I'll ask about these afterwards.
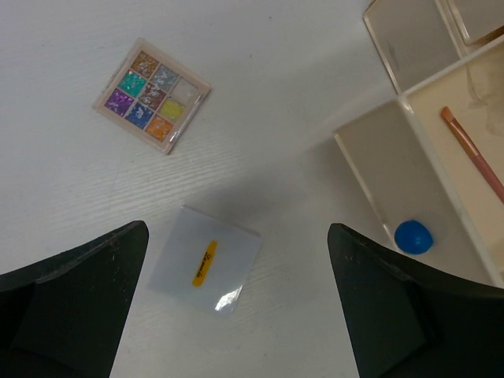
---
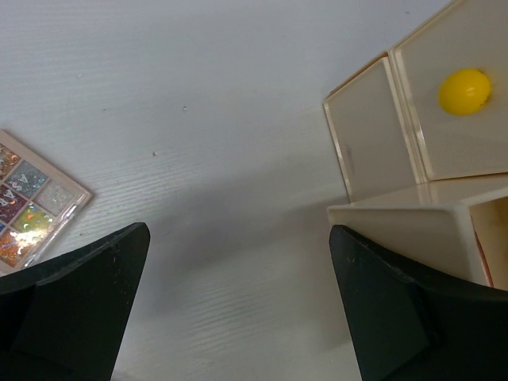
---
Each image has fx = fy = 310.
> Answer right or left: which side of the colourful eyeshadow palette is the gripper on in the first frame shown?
right
